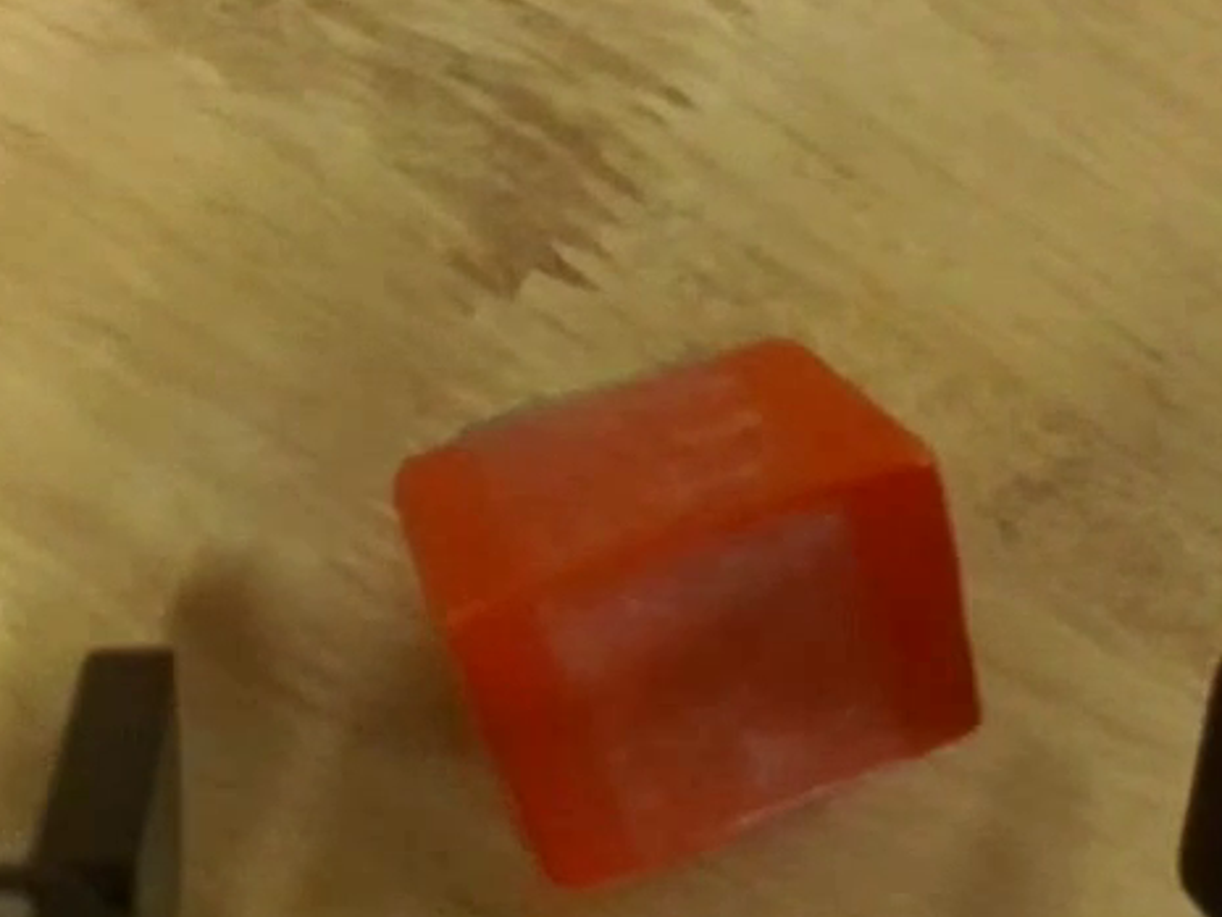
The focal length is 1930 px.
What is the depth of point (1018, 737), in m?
0.181
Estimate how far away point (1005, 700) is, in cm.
18.1
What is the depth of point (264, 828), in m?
0.186
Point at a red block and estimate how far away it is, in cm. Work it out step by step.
Location: (687, 560)
Edges: (466, 690), (942, 494)
Apparent size = √((942 - 466)² + (690 - 494)²) = 515 px
Real size ≈ 4.0 cm
Depth = focal length × real size / apparent size = 1930 × 4.0 / 515 = 15.0 cm
